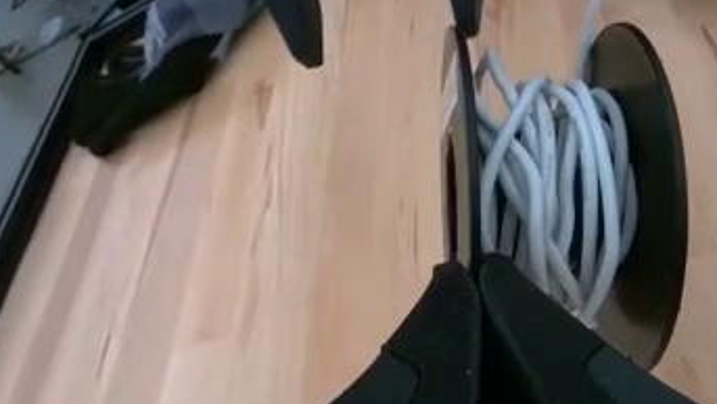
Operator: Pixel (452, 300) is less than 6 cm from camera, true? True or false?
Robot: false
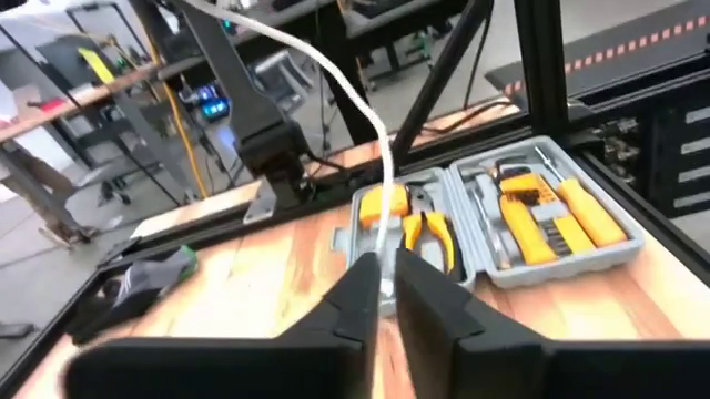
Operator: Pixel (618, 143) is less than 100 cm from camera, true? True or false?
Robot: true
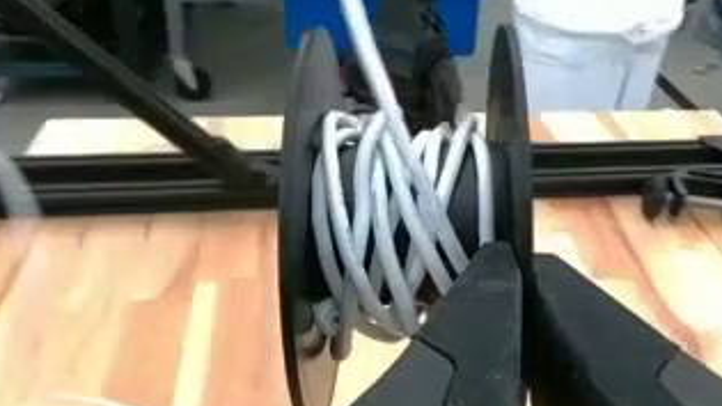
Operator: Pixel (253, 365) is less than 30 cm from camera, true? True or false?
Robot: false
